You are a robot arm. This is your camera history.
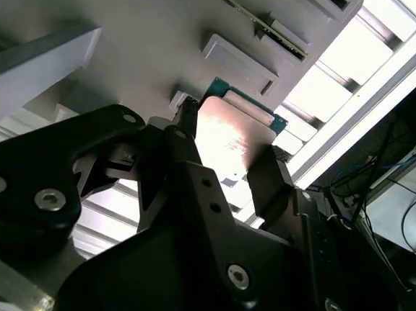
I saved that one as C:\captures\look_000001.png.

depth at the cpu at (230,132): 14 cm.
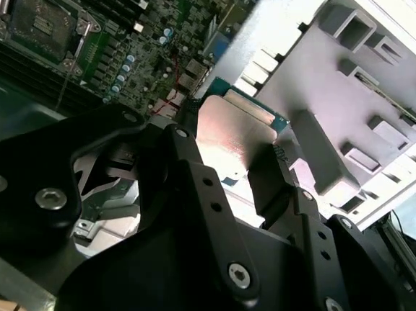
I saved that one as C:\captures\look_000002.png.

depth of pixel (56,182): 7 cm.
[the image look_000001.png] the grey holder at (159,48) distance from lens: 21 cm.
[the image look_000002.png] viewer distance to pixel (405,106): 35 cm.
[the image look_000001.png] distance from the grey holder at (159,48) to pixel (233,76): 6 cm.
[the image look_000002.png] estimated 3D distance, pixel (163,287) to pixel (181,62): 28 cm.
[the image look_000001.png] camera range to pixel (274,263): 8 cm.
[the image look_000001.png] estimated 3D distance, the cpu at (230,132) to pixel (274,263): 8 cm.
